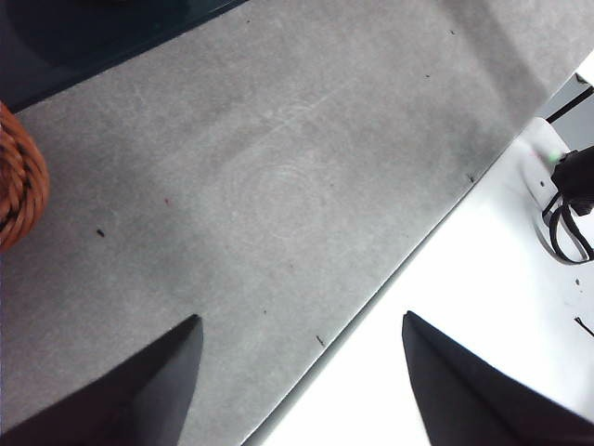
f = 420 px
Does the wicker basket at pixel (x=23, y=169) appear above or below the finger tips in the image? Above
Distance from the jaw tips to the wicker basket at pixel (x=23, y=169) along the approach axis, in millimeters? 76 millimetres
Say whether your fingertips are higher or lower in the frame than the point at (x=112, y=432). Higher
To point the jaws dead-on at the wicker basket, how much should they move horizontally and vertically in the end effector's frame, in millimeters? Left by 123 millimetres; up by 28 millimetres
